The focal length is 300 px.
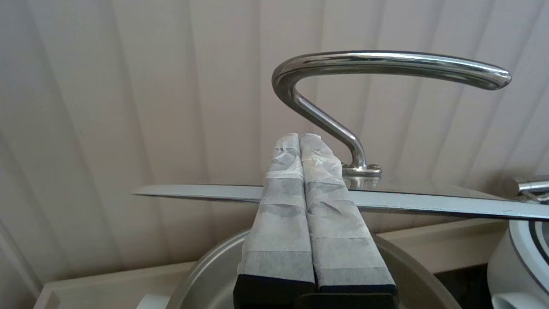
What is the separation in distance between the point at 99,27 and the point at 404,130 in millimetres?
405

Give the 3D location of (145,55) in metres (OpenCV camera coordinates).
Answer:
(-0.137, -0.106, 0.327)

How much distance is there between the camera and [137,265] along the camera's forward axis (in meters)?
0.49

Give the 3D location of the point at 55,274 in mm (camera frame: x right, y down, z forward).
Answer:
(-340, 187, 468)

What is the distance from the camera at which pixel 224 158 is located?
0.43 meters

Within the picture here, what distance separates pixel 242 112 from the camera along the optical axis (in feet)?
1.28

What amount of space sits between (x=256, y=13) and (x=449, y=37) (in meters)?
0.24

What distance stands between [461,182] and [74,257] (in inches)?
25.50

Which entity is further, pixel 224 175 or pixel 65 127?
pixel 224 175

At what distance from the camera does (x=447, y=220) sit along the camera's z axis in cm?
53.5

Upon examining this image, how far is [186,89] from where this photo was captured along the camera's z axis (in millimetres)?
361

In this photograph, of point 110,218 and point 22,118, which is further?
point 110,218

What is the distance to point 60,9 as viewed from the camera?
0.29 meters

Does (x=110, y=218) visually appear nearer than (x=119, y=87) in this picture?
No

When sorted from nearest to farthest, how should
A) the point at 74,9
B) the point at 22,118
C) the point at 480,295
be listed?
the point at 74,9
the point at 22,118
the point at 480,295

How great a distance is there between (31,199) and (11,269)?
4.79 inches

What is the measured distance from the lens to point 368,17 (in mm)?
347

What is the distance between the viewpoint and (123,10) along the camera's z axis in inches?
11.80

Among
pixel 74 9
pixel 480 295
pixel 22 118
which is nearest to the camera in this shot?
pixel 74 9

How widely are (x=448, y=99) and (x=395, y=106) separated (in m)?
0.08

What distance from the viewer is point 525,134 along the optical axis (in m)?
0.49

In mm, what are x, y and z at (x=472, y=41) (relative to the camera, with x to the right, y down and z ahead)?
(248, -142, 386)

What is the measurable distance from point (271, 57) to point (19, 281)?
18.95 inches
